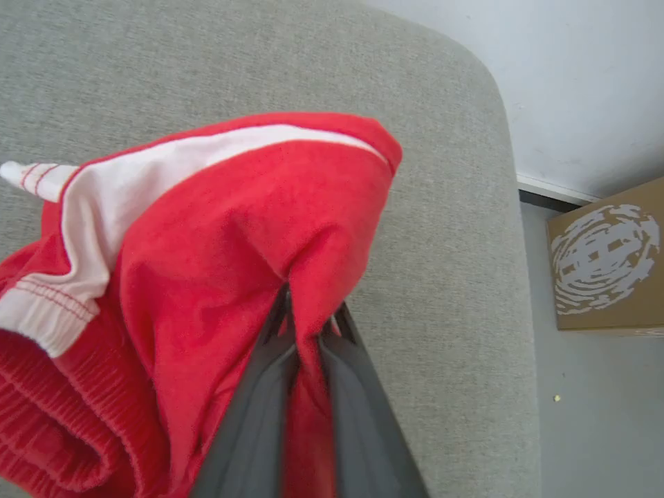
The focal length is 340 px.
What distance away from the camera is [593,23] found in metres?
0.38

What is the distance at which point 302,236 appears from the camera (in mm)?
77

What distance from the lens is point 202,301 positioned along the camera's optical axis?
89 millimetres

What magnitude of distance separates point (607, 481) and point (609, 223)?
483mm

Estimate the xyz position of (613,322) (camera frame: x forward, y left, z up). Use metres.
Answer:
(0.616, -0.493, -0.129)

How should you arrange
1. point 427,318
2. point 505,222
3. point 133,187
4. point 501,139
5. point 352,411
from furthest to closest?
point 501,139 > point 505,222 > point 427,318 > point 133,187 > point 352,411

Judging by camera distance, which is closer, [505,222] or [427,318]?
[427,318]

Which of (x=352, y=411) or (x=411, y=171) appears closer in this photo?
(x=352, y=411)

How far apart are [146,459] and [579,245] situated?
82.2 cm

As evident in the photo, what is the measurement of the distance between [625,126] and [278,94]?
1.929 feet

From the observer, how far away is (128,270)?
89mm

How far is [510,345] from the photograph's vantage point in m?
0.24

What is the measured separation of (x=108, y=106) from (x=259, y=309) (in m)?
0.16

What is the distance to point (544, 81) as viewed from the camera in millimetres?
467

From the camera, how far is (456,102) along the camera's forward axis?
0.29 metres

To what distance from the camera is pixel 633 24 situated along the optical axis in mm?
378

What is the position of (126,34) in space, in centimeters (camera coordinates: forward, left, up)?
(19.4, 12.3, 12.9)

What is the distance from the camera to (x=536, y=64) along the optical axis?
444 mm

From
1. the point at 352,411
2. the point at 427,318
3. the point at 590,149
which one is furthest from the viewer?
the point at 590,149

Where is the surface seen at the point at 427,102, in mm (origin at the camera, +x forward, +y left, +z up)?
(275, -75, 116)

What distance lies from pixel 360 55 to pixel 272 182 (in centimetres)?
22.7

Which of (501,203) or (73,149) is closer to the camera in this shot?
(73,149)

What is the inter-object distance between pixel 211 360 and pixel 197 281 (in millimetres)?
21
